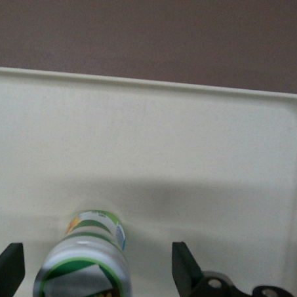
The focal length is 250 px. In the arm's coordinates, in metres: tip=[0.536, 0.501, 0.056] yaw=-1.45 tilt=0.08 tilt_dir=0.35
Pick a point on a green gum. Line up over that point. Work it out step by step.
Green gum: at (84, 281)
Going straight down, the gripper lands at: (99, 244)
Gap right in the picture ~ -0.007 m
Gap up in the picture ~ -0.013 m
Picture right, in the arm's axes = (cos(yaw), sin(yaw)) = (cos(-1.45), sin(-1.45)) = (0.121, -0.993)
Picture up, in the arm's axes = (-sin(yaw), cos(yaw)) = (0.993, 0.121)
Move = gap right * picture right + gap up * picture up = -0.007 * (0.121, -0.993) + (-0.013) * (0.993, 0.121) = (-0.014, 0.005) m
Target = tip + move = (0.536, 0.501) + (-0.014, 0.005) = (0.522, 0.506) m
Length of the move = sqrt((-0.014)**2 + 0.005**2) = 0.015 m
Lined up before the move (within 0.02 m)? 0.015 < 0.02, so yes
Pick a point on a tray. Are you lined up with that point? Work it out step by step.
Tray: at (178, 164)
Going straight down, the gripper lands at: (99, 244)
Gap right in the picture ~ 0.063 m
Gap up in the picture ~ 0.042 m
Picture right, in the arm's axes = (cos(yaw), sin(yaw)) = (cos(-1.45), sin(-1.45)) = (0.121, -0.993)
Picture up, in the arm's axes = (-sin(yaw), cos(yaw)) = (0.993, 0.121)
Move = gap right * picture right + gap up * picture up = 0.063 * (0.121, -0.993) + 0.042 * (0.993, 0.121) = (0.049, -0.057) m
Target = tip + move = (0.536, 0.501) + (0.049, -0.057) = (0.585, 0.444) m
Length of the move = sqrt(0.049**2 + (-0.057)**2) = 0.075 m
Lined up (within 0.02 m)? 0.075 >= 0.02, so no
